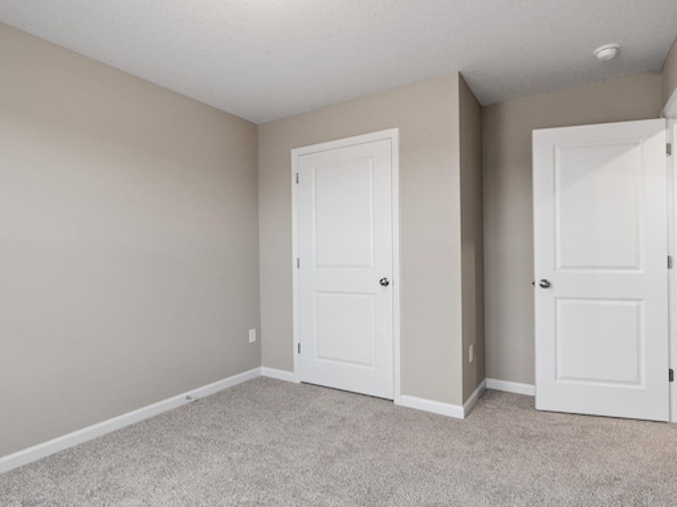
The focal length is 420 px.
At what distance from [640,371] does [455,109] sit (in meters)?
2.14

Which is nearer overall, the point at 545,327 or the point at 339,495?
the point at 339,495

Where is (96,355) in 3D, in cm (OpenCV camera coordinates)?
(-152, 64, 265)

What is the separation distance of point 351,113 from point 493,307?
1984 mm

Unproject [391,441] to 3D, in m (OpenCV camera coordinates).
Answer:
(0.32, 1.12, 2.56)

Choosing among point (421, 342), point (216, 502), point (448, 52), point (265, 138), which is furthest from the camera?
point (265, 138)

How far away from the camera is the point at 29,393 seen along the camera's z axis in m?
2.33

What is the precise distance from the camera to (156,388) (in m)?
3.02

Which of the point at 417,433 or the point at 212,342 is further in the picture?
the point at 212,342

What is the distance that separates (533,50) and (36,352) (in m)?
3.42

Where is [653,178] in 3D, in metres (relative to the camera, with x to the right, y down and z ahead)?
(2.06, -0.49, 2.79)

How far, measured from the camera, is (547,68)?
2.86 metres

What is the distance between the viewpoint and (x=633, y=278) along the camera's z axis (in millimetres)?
2841

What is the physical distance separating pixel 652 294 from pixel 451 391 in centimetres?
145

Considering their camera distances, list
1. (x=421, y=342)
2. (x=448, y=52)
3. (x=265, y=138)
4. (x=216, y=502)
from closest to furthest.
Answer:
(x=216, y=502) < (x=448, y=52) < (x=421, y=342) < (x=265, y=138)

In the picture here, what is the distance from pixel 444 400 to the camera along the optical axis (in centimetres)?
299

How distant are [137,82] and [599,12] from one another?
2.84 m

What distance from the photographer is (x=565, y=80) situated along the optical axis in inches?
121

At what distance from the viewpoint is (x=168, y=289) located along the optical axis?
10.2 feet

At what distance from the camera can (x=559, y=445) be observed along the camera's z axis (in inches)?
97.4

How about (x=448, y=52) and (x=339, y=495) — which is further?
(x=448, y=52)

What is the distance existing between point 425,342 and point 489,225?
1.17m

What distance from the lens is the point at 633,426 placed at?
273 centimetres
